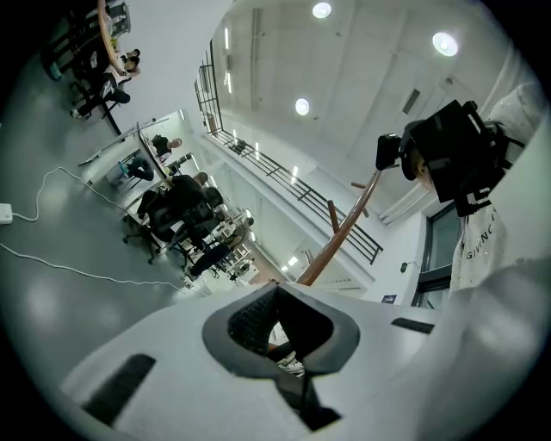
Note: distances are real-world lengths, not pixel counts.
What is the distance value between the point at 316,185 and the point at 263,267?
4856mm

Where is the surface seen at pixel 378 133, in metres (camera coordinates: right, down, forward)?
(3.347, -2.822, 3.163)

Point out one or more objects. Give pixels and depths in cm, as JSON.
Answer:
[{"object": "rack", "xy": [341, 236], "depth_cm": 33.1}]

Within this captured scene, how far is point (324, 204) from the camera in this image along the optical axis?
12.743 ft

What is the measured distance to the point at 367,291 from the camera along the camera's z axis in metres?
2.57

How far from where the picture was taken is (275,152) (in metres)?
5.56

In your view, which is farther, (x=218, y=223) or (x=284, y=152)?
(x=284, y=152)

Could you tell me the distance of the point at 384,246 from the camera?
3.31 m

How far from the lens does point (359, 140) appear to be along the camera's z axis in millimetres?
3746

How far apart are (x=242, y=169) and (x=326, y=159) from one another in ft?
11.31

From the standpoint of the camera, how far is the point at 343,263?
2893 mm

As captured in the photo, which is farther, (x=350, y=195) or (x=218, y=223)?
(x=350, y=195)

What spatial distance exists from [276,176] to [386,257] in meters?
4.13

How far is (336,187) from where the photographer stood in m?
4.46

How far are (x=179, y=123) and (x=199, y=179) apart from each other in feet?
18.28

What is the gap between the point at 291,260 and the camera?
572.2 centimetres

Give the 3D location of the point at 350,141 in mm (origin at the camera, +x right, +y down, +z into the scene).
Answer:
(2717, -2856, 3971)

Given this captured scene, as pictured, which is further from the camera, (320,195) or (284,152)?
(284,152)
